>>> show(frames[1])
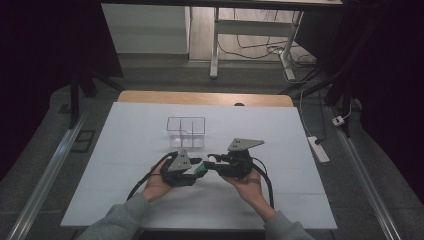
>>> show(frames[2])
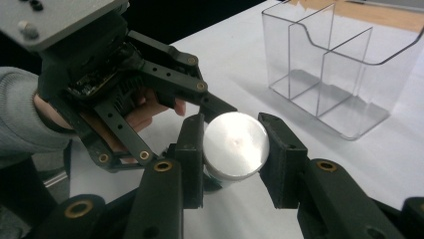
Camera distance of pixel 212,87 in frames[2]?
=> Approximately 32.9 cm.
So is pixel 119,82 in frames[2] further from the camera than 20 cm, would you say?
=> No.
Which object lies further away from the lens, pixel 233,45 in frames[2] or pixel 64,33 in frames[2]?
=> Probably pixel 233,45 in frames[2].
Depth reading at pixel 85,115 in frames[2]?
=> Approximately 14.3 cm.
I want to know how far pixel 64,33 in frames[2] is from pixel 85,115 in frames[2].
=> I'd say 5.4 cm.
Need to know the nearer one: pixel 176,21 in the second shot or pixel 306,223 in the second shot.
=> Going with pixel 306,223 in the second shot.
